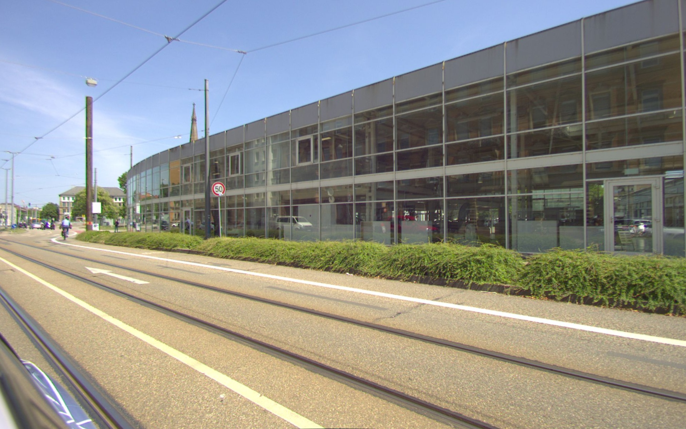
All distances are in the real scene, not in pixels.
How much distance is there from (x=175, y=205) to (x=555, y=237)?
2864 centimetres

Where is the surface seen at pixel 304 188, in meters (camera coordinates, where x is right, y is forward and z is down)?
(-1.67, 18.20, -1.21)

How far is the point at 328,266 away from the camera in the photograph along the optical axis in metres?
10.3

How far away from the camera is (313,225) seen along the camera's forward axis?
18.3m

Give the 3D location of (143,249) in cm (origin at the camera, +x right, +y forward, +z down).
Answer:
(-1028, 1885, 186)

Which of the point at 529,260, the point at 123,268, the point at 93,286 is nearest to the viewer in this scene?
the point at 529,260

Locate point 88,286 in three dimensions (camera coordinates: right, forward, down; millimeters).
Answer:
(-5785, 8287, 1642)

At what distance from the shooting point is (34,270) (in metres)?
11.1

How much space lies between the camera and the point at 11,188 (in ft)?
218

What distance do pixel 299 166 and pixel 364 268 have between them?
1008cm

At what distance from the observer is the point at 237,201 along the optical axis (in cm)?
2439

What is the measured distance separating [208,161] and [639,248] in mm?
22816

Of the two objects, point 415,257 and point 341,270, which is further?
point 341,270

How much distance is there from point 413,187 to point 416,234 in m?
6.04

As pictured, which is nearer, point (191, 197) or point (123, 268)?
point (123, 268)

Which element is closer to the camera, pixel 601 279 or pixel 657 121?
pixel 601 279

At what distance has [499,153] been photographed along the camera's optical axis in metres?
25.4

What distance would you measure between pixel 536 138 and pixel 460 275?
18810 millimetres

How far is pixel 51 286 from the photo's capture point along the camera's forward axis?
8211mm

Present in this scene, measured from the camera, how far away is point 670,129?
19521mm

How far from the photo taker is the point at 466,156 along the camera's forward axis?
26.1 meters

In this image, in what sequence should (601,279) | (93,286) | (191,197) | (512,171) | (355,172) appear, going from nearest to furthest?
(601,279) < (93,286) < (512,171) < (355,172) < (191,197)

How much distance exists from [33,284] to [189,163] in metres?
21.7
